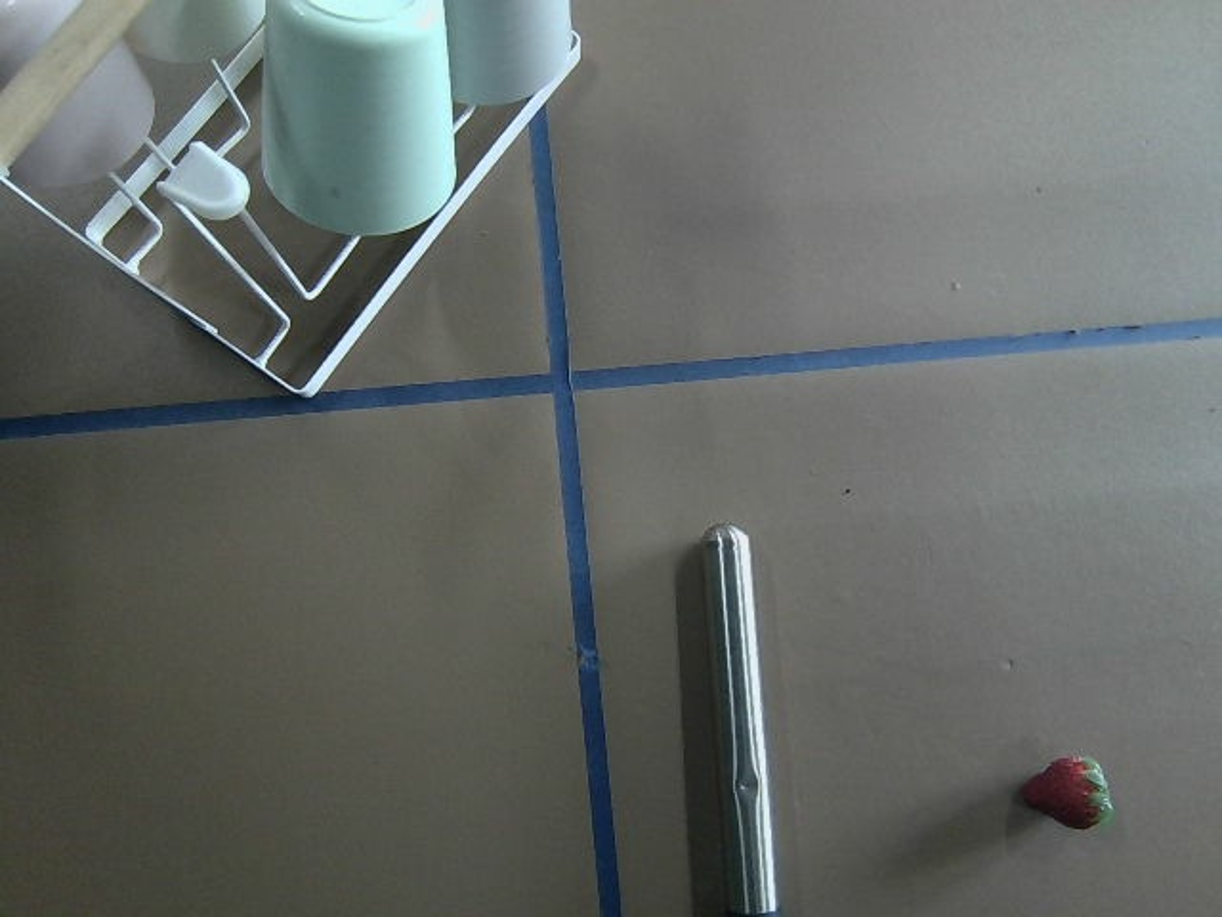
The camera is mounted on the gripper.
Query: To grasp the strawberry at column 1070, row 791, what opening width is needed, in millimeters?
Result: My estimate is 32 millimeters.
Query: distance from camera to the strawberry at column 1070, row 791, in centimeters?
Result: The depth is 40.4 centimeters.
